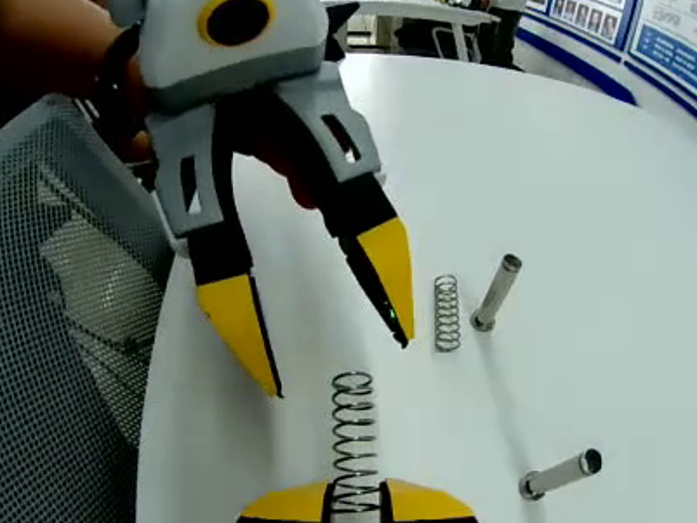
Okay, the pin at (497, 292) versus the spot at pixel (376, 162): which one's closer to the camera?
spot at pixel (376, 162)
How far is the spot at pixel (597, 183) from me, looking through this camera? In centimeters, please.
37.0
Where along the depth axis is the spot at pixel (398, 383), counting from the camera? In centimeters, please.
19.7
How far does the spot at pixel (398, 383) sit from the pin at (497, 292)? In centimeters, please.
7.6
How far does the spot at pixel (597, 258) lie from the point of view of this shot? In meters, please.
0.276
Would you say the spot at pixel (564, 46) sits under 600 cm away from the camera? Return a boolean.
true
